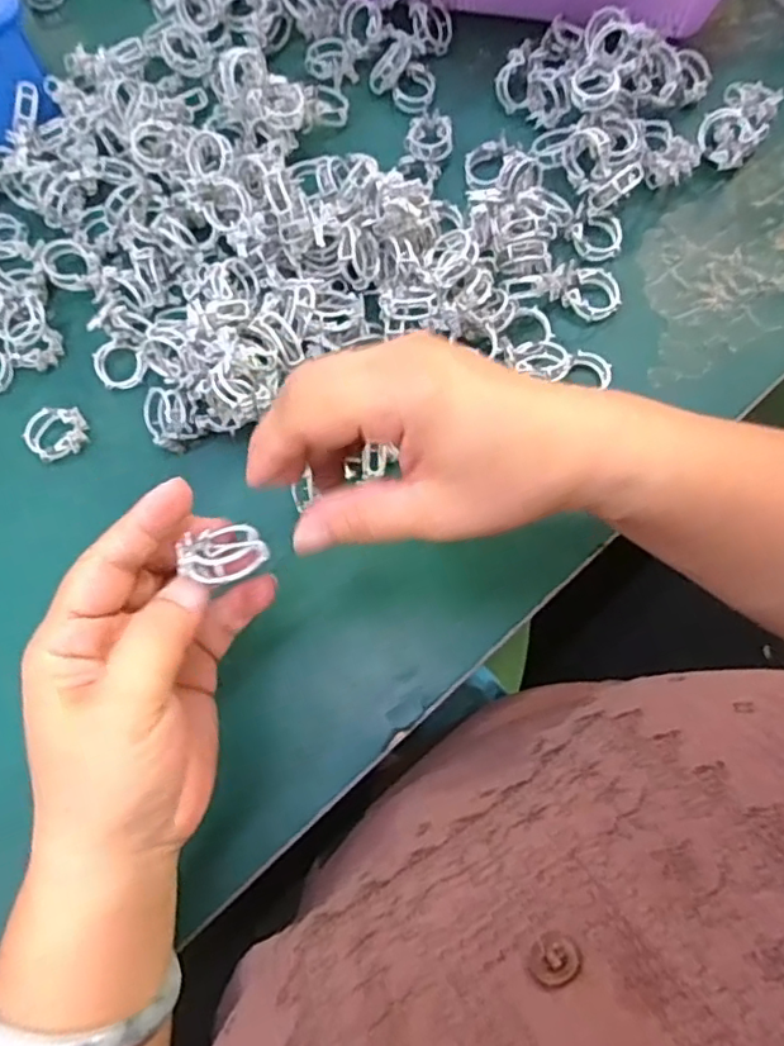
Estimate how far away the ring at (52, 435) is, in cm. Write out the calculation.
Edges: (22, 435), (89, 435)
True span ≈ 3.4 cm
Span in pixels = 89 − 22 = 67 px
Focal length ≈ 710 px
Depth = focal length × true span / span in pixels = 710 × 3.4 / 67 = 36.0 cm
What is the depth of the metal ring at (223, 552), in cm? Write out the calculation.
Edges: (176, 570), (269, 548)
True span ≈ 3.4 cm
Span in pixels = √((269 − 176)² + (570 − 548)²) = 96 px
Depth = focal length × true span / span in pixels = 710 × 3.4 / 96 = 25.1 cm
